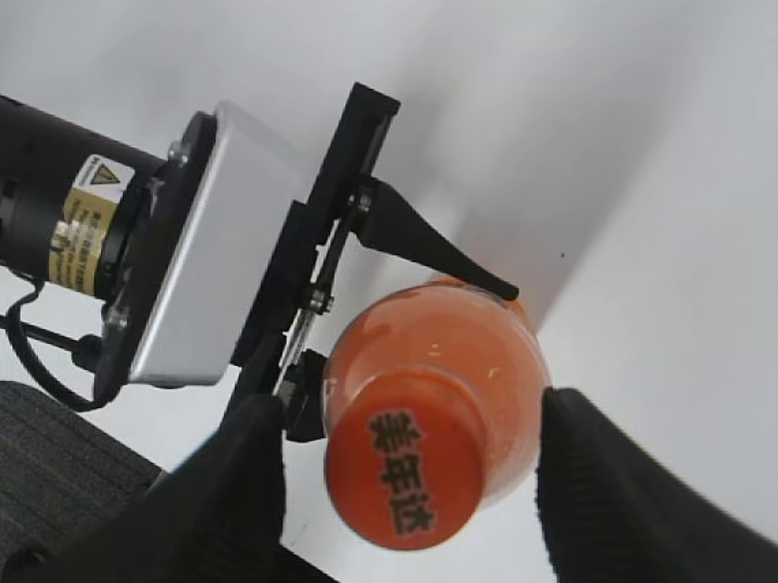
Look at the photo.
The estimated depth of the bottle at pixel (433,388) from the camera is 12.5 cm.
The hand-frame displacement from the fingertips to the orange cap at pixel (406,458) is 0.1 cm left, 0.2 cm down and 0.2 cm back.
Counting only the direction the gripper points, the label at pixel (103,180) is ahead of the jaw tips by 12.7 cm.
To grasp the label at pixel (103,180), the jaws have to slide left.
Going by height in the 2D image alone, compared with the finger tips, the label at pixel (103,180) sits higher.
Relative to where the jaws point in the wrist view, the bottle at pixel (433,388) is 0.7 cm up.
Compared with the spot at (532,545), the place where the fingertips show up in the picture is higher.
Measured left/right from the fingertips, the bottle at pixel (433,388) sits 0.4 cm right.
